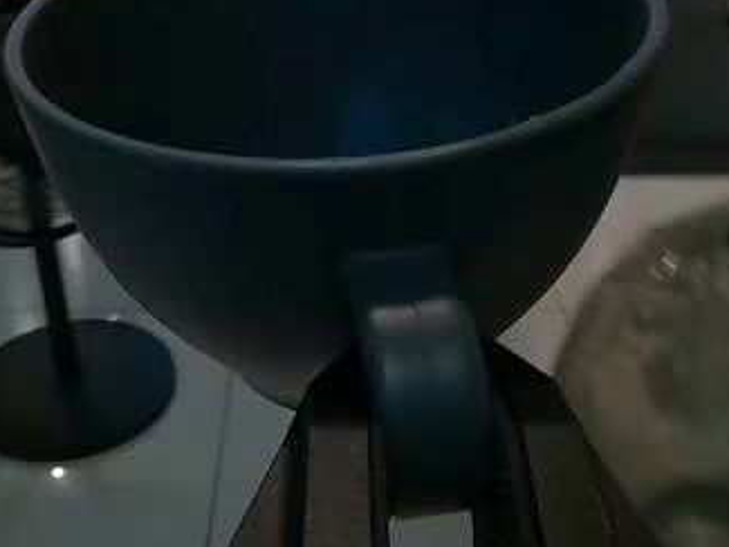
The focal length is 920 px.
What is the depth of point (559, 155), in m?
0.096
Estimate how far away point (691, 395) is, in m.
0.738
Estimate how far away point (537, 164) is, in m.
0.094
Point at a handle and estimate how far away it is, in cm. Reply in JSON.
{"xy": [420, 348], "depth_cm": 8.6}
